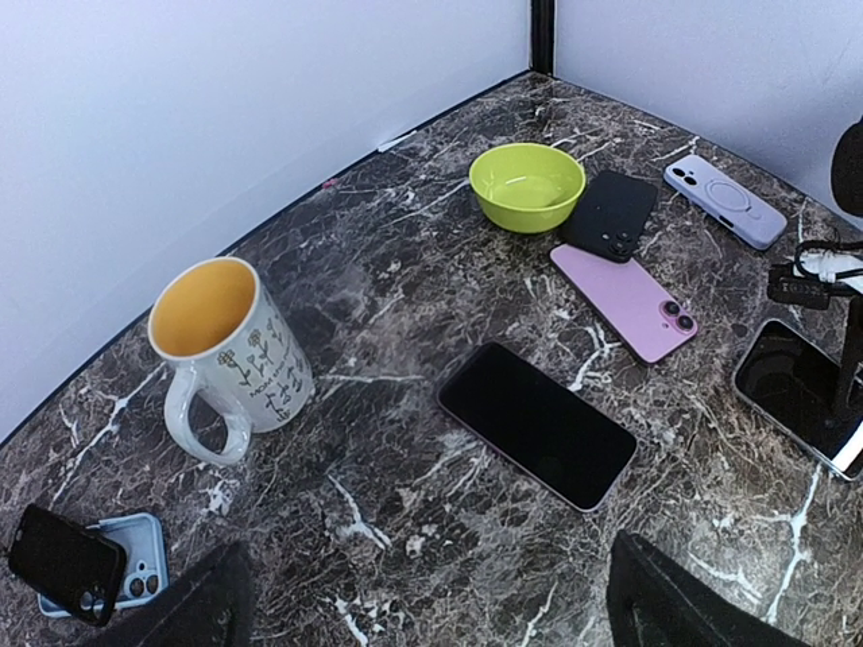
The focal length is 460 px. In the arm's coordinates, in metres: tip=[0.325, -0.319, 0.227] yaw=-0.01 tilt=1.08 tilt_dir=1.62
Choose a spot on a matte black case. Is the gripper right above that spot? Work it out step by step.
Matte black case: pixel (607, 221)
Where the gripper would land: (467, 608)
Offset right in the picture ~ 0.163 m
Offset up in the picture ~ 0.328 m
Picture right, in the arm's axes = (cos(yaw), sin(yaw)) = (cos(-0.01), sin(-0.01)) = (1.000, -0.010)
Picture up, in the arm's axes = (-sin(yaw), cos(yaw)) = (0.010, 1.000)
Move = offset right * picture right + offset up * picture up = 0.163 * (1.000, -0.010) + 0.328 * (0.010, 1.000) = (0.166, 0.326) m
Target = tip + move = (0.325, -0.319) + (0.166, 0.326) = (0.491, 0.007) m
Distance to move = sqrt(0.166**2 + 0.326**2) = 0.366 m
Lined up (within 0.02 m)? 0.366 >= 0.02, so no
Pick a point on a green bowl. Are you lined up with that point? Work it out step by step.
Green bowl: pixel (529, 185)
Where the gripper would land: (467, 608)
Offset right in the picture ~ 0.093 m
Offset up in the picture ~ 0.389 m
Picture right, in the arm's axes = (cos(yaw), sin(yaw)) = (cos(-0.01), sin(-0.01)) = (1.000, -0.010)
Picture up, in the arm's axes = (-sin(yaw), cos(yaw)) = (0.010, 1.000)
Move = offset right * picture right + offset up * picture up = 0.093 * (1.000, -0.010) + 0.389 * (0.010, 1.000) = (0.097, 0.388) m
Target = tip + move = (0.325, -0.319) + (0.097, 0.388) = (0.422, 0.069) m
Distance to move = sqrt(0.097**2 + 0.388**2) = 0.400 m
Lined up (within 0.02 m)? 0.400 >= 0.02, so no
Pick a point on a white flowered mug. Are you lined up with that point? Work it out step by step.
White flowered mug: pixel (196, 313)
Where the gripper would land: (467, 608)
Offset right in the picture ~ -0.187 m
Offset up in the picture ~ 0.191 m
Picture right, in the arm's axes = (cos(yaw), sin(yaw)) = (cos(-0.01), sin(-0.01)) = (1.000, -0.010)
Picture up, in the arm's axes = (-sin(yaw), cos(yaw)) = (0.010, 1.000)
Move = offset right * picture right + offset up * picture up = -0.187 * (1.000, -0.010) + 0.191 * (0.010, 1.000) = (-0.185, 0.193) m
Target = tip + move = (0.325, -0.319) + (-0.185, 0.193) = (0.140, -0.126) m
Distance to move = sqrt((-0.185)**2 + 0.193**2) = 0.267 m
Lined up (within 0.02 m)? 0.267 >= 0.02, so no
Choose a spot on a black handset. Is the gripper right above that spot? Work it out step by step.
Black handset: pixel (537, 423)
Where the gripper would land: (467, 608)
Offset right in the picture ~ 0.057 m
Offset up in the picture ~ 0.127 m
Picture right, in the arm's axes = (cos(yaw), sin(yaw)) = (cos(-0.01), sin(-0.01)) = (1.000, -0.010)
Picture up, in the arm's axes = (-sin(yaw), cos(yaw)) = (0.010, 1.000)
Move = offset right * picture right + offset up * picture up = 0.057 * (1.000, -0.010) + 0.127 * (0.010, 1.000) = (0.058, 0.126) m
Target = tip + move = (0.325, -0.319) + (0.058, 0.126) = (0.383, -0.193) m
Distance to move = sqrt(0.058**2 + 0.126**2) = 0.139 m
Lined up (within 0.02 m)? 0.139 >= 0.02, so no
